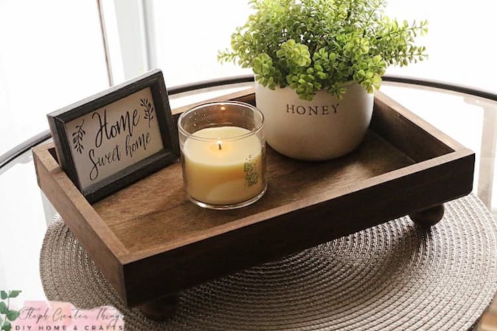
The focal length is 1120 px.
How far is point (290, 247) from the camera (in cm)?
109.0
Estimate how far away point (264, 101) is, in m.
1.217
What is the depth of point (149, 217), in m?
1.145
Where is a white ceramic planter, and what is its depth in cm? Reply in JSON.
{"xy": [315, 122], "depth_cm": 119.2}
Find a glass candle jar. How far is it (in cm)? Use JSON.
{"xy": [222, 154], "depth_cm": 113.7}
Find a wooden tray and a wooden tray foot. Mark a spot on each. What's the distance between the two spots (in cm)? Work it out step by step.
Wooden tray: at (272, 225), depth ≈ 106.8 cm
Wooden tray foot: at (160, 308), depth ≈ 107.3 cm
Difference in the image plane ≈ 13.3 cm
Depth difference = 107.3 − 106.8 = 0.5 cm
Distance = √(difference in the image plane² + depth difference²) = √(13.3² + 0.5²) = 13.3 cm
